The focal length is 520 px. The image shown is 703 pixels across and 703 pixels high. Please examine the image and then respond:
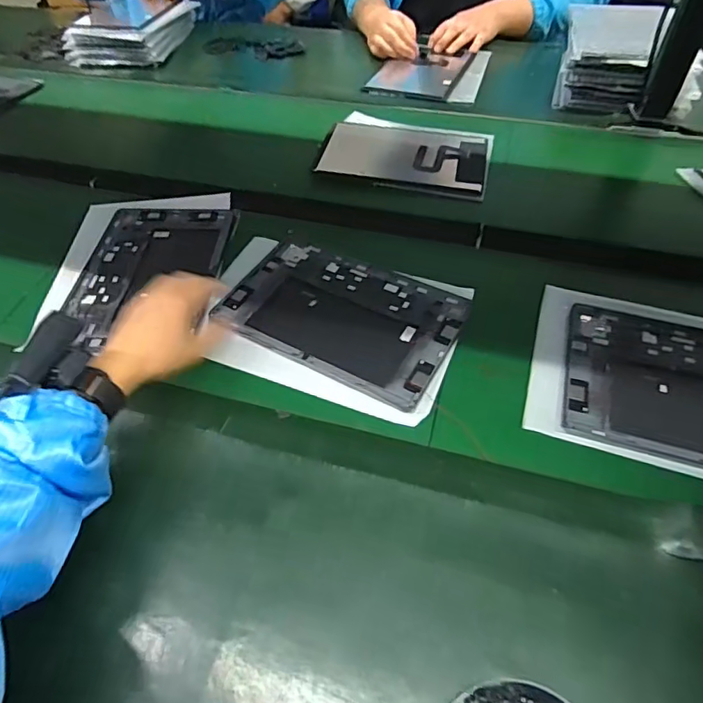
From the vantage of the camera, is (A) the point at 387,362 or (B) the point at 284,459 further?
(A) the point at 387,362

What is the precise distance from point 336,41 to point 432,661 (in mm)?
1496

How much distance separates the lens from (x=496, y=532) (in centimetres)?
43.3

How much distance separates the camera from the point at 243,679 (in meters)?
0.369

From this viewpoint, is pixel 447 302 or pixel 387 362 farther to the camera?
pixel 447 302

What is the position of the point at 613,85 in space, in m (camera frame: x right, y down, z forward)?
(0.424, -0.435, 0.862)

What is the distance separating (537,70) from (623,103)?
1.399ft

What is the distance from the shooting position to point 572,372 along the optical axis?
536mm

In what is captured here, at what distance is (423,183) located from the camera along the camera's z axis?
76.1cm

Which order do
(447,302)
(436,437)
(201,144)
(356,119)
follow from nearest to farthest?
1. (436,437)
2. (447,302)
3. (356,119)
4. (201,144)

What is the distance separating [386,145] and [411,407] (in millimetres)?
484

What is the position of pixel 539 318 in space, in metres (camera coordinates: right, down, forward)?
(0.205, -0.037, 0.587)

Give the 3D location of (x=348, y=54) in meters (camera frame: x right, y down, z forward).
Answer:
(-0.011, -0.816, 1.416)

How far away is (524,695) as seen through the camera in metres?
0.356

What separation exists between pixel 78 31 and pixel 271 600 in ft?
3.830

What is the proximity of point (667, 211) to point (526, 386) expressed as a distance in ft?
1.788

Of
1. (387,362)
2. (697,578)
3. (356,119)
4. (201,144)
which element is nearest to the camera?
(697,578)

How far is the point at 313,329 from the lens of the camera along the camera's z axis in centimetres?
57.8

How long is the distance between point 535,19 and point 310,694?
4.311 ft

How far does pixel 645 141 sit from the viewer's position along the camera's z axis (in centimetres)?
86.7

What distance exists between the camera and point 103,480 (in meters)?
0.412

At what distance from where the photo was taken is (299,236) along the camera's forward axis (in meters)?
0.681
